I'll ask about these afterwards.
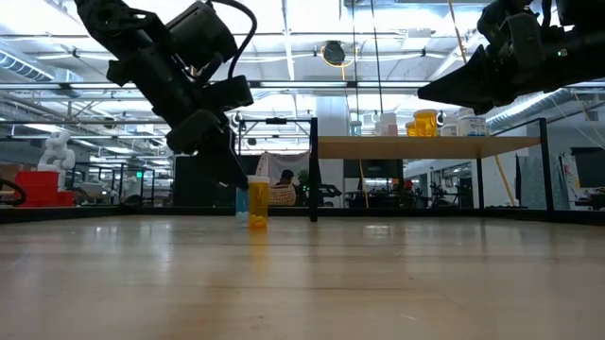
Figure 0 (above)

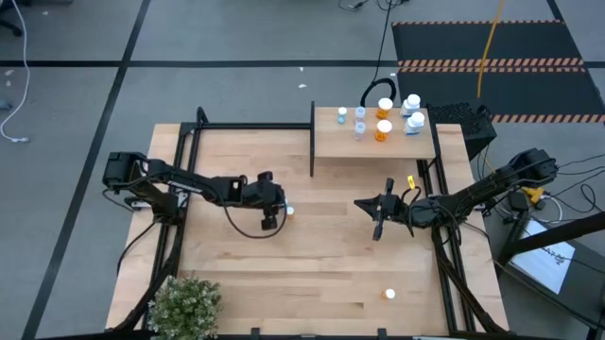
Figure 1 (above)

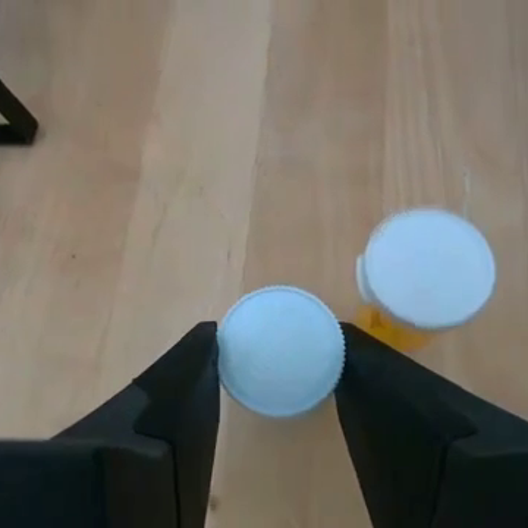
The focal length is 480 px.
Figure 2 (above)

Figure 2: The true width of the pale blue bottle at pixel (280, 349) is 2.4 cm.
